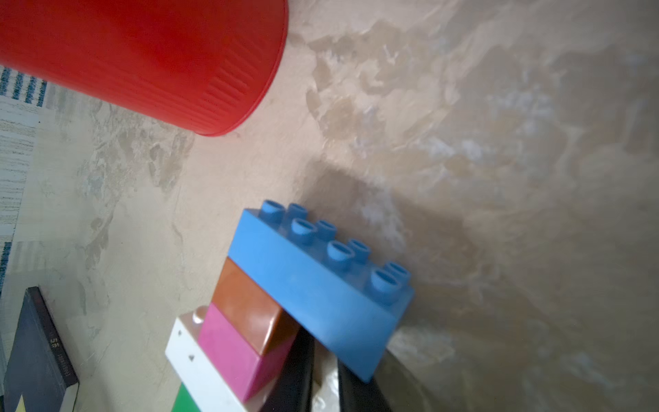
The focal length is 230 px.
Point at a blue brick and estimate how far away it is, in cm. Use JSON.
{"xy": [346, 298], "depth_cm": 6.6}
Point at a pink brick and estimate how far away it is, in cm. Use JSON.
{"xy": [245, 369], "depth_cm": 8.1}
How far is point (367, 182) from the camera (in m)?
0.10
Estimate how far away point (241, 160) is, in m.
0.14
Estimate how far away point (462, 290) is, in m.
0.08
